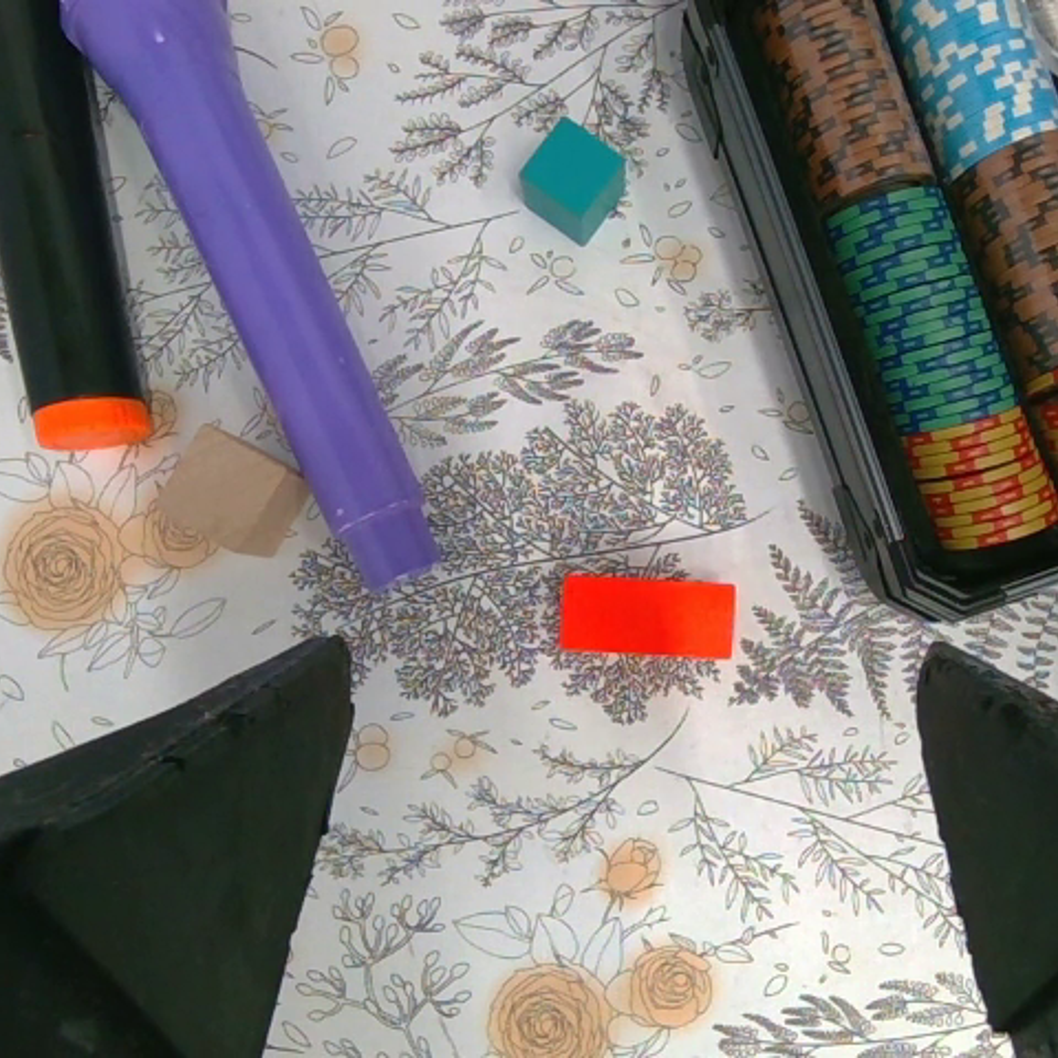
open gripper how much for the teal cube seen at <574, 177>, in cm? I'd put it at 2.9 cm.
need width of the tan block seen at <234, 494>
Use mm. Just about 37 mm.
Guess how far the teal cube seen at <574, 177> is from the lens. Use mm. Roughly 300 mm from the viewpoint.
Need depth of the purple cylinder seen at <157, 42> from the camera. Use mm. Somewhere near 284 mm.
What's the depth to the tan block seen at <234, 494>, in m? About 0.285 m from the camera.
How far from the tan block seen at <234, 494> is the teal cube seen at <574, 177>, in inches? The distance is about 5.7 in.
